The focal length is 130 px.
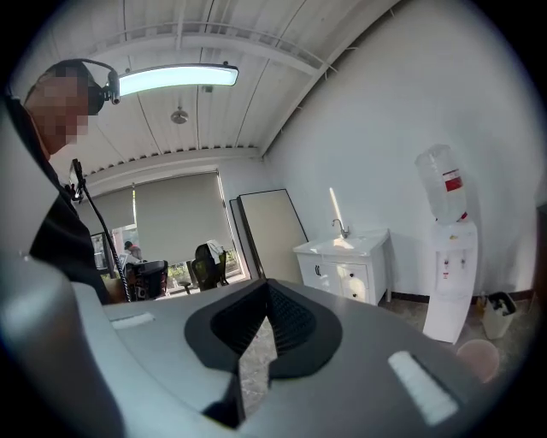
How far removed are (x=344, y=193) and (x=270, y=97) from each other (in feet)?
5.711

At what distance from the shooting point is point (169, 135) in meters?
1.594

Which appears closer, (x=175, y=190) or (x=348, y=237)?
(x=348, y=237)

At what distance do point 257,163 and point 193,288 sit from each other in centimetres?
296.6

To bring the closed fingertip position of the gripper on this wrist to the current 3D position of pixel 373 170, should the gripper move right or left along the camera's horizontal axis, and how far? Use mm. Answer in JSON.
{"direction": "right", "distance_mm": 1061}

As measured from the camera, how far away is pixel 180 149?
6.640 ft

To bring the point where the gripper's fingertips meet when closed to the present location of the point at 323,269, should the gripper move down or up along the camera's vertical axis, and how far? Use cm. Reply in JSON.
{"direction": "down", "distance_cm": 54.1}

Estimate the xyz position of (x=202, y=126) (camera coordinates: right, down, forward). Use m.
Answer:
(-1.095, -1.478, 1.704)

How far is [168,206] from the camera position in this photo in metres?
2.097

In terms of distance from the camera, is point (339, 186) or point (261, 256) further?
point (261, 256)

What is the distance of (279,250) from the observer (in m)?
1.975

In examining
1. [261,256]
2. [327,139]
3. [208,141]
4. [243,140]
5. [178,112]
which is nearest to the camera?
[178,112]

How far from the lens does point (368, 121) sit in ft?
3.039

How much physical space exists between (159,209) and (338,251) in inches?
114.79

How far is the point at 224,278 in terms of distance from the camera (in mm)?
1660

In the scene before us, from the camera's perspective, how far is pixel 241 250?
2260 mm

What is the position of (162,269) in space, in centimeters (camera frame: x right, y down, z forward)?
(-30.0, 15.0, 28.6)

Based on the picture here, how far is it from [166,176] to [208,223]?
1.311 m

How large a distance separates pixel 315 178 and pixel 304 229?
0.912m

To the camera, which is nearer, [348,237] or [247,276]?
[348,237]

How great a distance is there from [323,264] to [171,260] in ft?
8.156

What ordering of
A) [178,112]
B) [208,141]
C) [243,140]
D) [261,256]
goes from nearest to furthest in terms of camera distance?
1. [178,112]
2. [261,256]
3. [208,141]
4. [243,140]

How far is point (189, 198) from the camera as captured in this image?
2293mm

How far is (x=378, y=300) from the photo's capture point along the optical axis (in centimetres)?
84.2

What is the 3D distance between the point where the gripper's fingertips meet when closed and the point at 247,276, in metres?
2.436

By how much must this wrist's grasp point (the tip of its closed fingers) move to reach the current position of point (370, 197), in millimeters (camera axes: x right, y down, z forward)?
(1076, -259, 1039)

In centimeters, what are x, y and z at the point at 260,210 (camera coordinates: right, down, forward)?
(-15.2, -11.2, 214.5)
